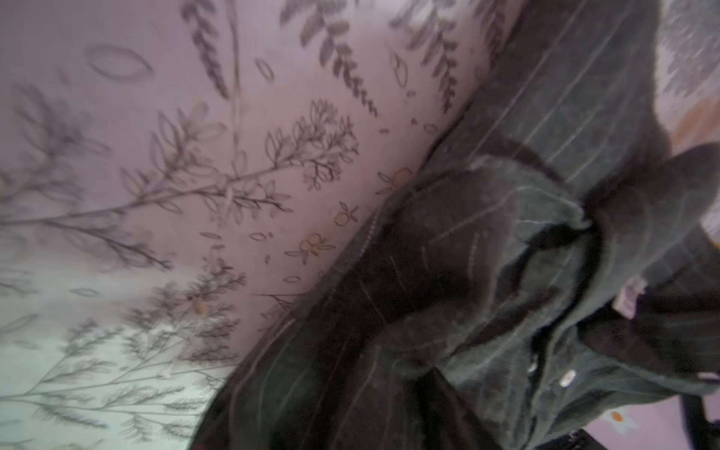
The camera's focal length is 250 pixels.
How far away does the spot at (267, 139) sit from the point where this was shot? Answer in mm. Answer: About 72 millimetres
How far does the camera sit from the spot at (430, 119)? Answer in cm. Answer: About 9 centimetres
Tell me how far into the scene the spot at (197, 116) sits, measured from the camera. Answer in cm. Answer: About 6 centimetres
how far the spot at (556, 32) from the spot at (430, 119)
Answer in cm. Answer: About 4 centimetres
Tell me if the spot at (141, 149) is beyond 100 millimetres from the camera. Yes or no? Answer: No
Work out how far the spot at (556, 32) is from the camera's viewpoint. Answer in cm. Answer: About 7 centimetres
